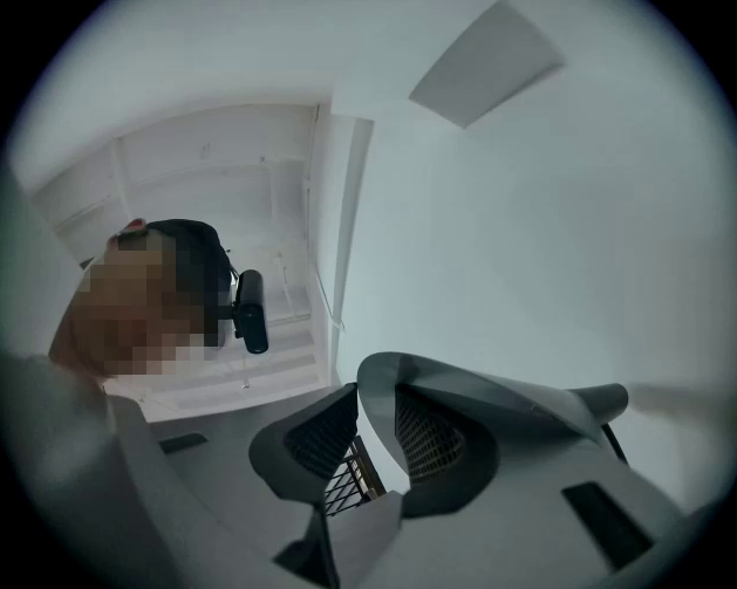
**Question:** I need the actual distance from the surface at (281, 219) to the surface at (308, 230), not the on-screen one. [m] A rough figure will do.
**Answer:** Roughly 0.3 metres.

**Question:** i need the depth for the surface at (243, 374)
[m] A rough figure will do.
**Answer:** 3.4 metres from the camera.

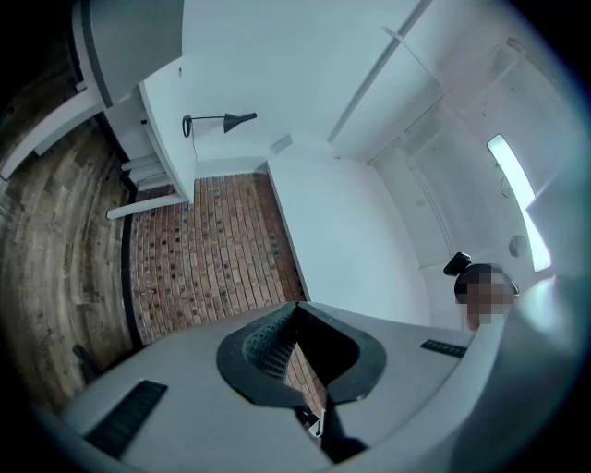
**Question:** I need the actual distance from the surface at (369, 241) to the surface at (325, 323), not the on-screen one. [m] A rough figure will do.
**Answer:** Roughly 1.4 metres.

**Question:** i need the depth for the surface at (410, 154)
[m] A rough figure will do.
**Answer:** 1.3 metres from the camera.

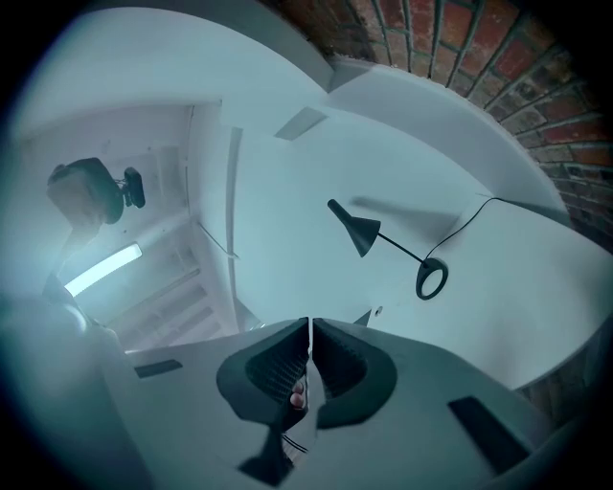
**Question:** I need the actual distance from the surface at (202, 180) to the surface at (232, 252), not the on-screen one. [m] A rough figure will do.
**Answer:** Roughly 0.8 metres.

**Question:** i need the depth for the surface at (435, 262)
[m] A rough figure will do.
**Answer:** 0.4 metres from the camera.

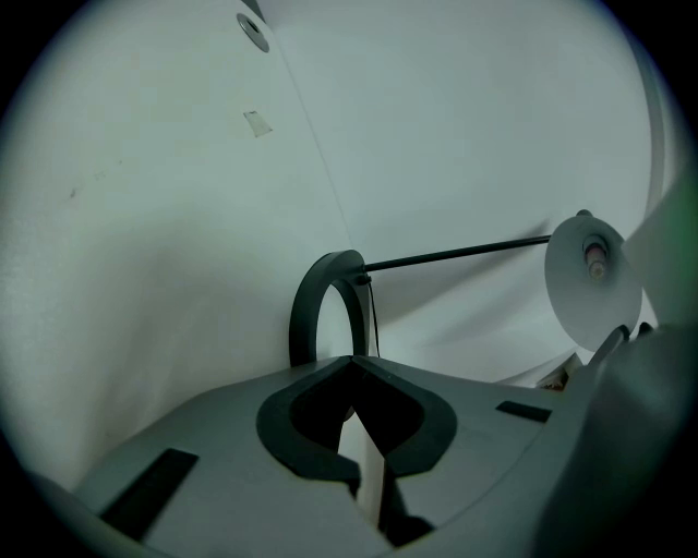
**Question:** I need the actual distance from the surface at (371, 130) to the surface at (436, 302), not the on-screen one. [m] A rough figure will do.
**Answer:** Roughly 0.3 metres.

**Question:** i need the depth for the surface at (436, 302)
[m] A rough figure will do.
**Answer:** 0.3 metres from the camera.

